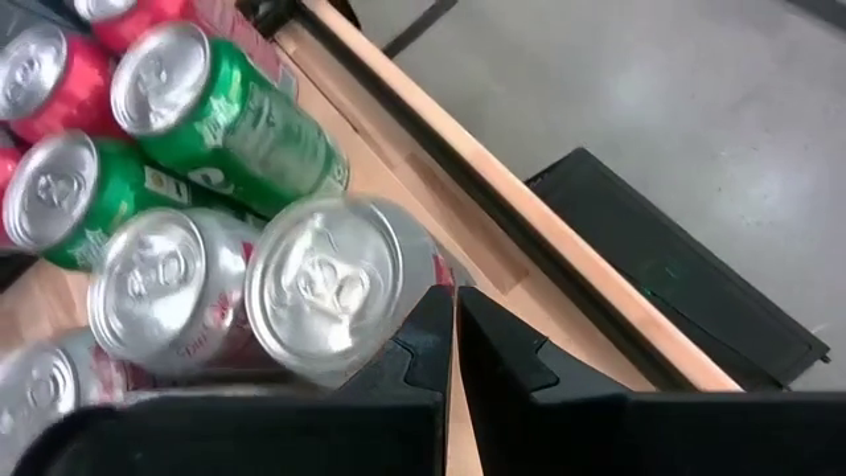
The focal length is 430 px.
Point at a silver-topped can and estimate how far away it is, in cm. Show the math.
Position in the image: (324, 283)
Edges: (264, 351), (398, 206)
Apparent size = sqrt((398 - 264)^2 + (351 - 206)^2) = 197 px
Actual size: about 6.1 cm
Distance = focal length * actual size / apparent size = 430 * 6.1 / 197 = 13.3 cm
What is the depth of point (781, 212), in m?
1.065
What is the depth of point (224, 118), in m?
0.179
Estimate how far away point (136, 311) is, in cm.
15.2
